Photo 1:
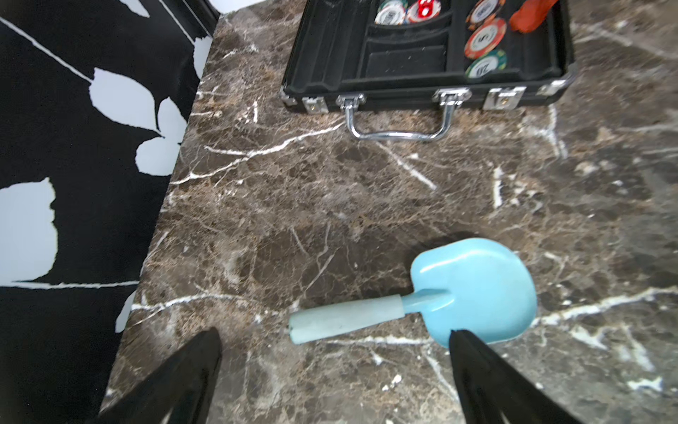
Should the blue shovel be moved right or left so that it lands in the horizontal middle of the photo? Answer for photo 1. left
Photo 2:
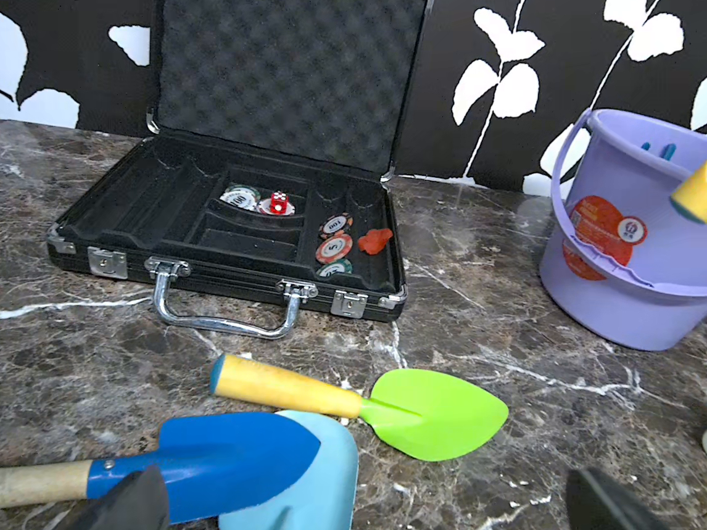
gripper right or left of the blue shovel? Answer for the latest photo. right
